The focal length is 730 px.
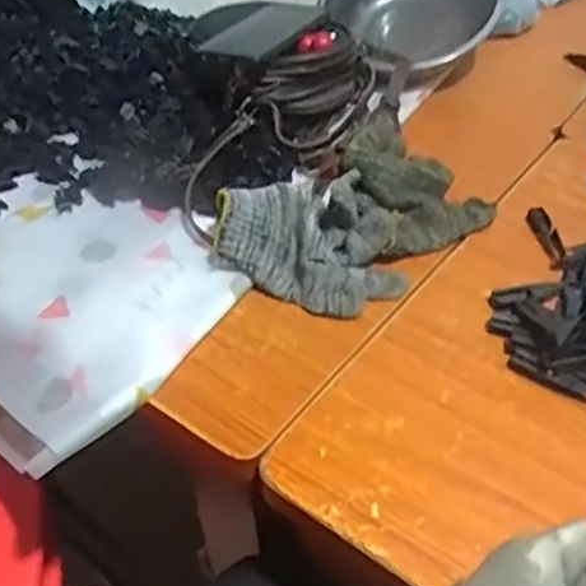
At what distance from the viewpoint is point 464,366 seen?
53.8 cm

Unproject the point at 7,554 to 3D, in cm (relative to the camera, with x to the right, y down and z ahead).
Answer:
(-25.0, 22.9, 64.2)

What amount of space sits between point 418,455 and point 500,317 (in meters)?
0.145

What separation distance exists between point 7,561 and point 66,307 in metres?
0.242

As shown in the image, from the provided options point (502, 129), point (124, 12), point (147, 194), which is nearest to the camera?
point (147, 194)

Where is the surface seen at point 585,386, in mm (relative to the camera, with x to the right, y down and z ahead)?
(210, 67, 515)

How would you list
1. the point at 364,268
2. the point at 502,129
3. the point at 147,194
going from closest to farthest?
the point at 364,268, the point at 147,194, the point at 502,129

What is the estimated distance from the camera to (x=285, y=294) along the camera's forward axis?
1.936ft

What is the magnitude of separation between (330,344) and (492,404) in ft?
0.422

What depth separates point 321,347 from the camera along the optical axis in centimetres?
55.9

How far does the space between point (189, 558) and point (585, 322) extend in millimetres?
597

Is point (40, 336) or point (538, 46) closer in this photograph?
point (40, 336)

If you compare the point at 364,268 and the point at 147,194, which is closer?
the point at 364,268

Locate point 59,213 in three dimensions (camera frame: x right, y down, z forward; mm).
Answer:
(-214, -73, 675)

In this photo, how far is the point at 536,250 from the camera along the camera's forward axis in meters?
0.622

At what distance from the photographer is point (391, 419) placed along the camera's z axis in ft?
1.647

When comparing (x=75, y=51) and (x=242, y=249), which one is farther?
(x=75, y=51)

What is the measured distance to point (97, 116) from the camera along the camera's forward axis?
77.3 centimetres

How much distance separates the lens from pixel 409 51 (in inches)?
35.18

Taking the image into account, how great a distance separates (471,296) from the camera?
1.925 feet

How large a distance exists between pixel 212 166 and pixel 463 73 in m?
0.361

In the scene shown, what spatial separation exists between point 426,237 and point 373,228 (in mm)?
61

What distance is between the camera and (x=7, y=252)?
62.7 cm
